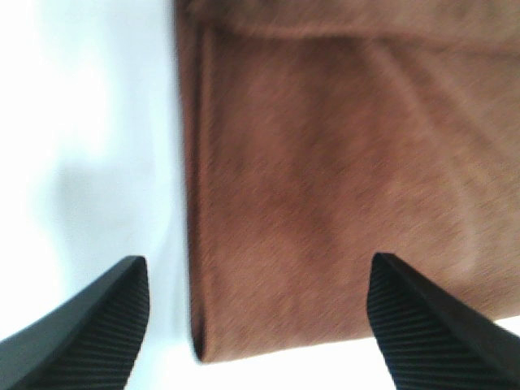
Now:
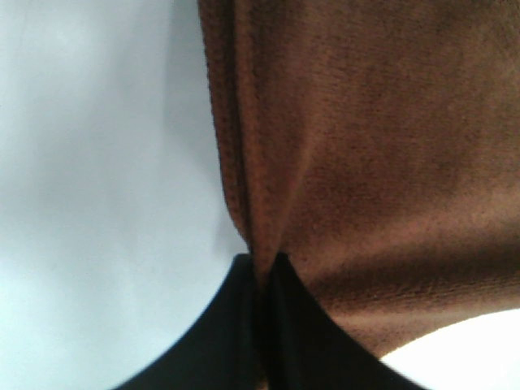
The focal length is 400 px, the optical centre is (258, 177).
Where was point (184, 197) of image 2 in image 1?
out of view
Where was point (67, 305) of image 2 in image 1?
out of view
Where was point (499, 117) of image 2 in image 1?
out of view
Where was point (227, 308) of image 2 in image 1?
on the gripper
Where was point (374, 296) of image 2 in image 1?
out of view
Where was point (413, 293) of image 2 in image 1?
out of view
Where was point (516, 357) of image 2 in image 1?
out of view
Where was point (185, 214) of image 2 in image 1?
out of view
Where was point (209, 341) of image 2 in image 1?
on the gripper
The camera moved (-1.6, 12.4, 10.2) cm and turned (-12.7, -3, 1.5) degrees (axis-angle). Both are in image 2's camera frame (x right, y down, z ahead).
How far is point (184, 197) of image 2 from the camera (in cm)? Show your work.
Match in image 1: out of view, so can't triangulate
Depth: about 13.8 cm
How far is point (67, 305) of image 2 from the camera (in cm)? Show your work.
Match in image 1: out of view, so can't triangulate
Depth: about 14.2 cm
